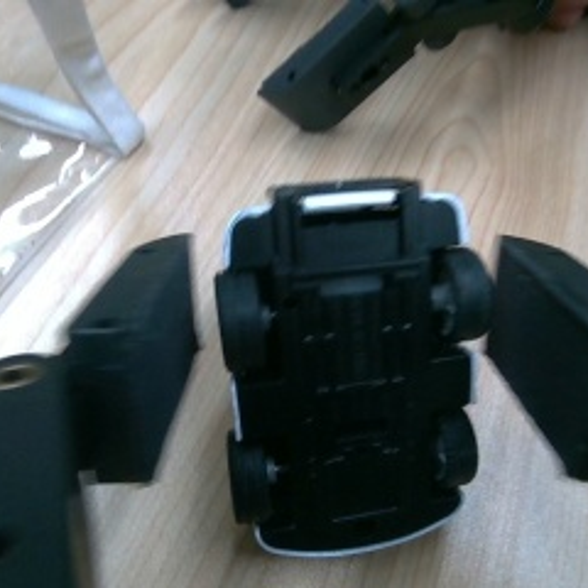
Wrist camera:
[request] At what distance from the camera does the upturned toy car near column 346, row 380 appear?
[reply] 9.2 centimetres.
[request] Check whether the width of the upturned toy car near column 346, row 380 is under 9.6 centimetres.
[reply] Yes.
